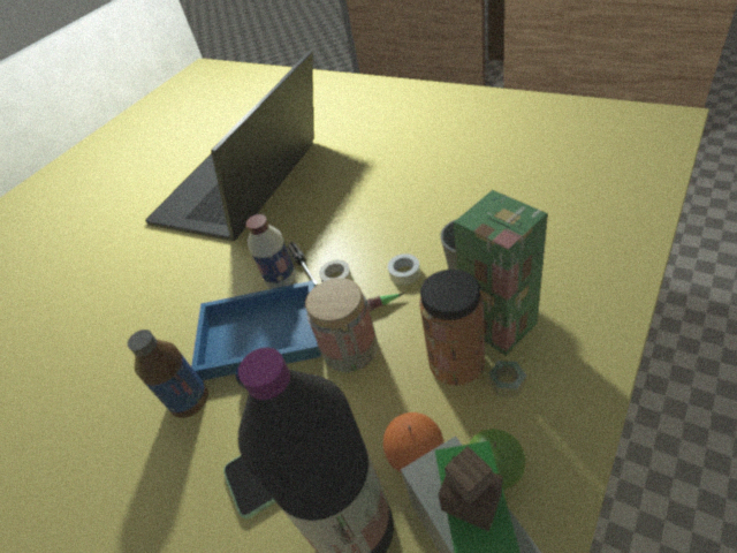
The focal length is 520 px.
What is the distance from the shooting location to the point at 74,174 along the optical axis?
3.914ft

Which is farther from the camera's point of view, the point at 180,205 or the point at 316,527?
the point at 180,205

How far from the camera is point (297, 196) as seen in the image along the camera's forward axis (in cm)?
98.6

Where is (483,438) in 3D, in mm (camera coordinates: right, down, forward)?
(120, 169, 546)

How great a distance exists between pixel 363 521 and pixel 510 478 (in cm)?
16.4

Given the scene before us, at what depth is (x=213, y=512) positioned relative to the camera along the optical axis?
23.52 inches

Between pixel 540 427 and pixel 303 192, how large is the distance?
1.987ft

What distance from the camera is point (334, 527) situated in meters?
0.434

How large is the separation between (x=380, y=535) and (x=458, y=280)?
0.271 meters

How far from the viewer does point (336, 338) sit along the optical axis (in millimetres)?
635

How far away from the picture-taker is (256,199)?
0.945m

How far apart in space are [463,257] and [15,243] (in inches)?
36.47

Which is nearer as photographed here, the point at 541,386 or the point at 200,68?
the point at 541,386

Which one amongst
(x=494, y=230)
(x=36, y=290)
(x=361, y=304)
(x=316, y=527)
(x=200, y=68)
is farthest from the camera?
(x=200, y=68)

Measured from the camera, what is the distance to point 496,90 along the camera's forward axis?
112.3 cm

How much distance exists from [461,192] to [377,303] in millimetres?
286

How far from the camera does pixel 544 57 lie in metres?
2.205

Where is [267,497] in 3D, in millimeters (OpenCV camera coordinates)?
(-114, 249, 590)

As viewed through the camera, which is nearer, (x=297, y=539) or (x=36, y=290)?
(x=297, y=539)

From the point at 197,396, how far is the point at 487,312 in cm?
38.9

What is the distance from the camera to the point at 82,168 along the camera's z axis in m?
1.205

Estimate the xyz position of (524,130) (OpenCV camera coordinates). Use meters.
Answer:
(0.300, -0.280, 1.004)

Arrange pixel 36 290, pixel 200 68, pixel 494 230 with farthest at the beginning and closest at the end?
1. pixel 200 68
2. pixel 36 290
3. pixel 494 230
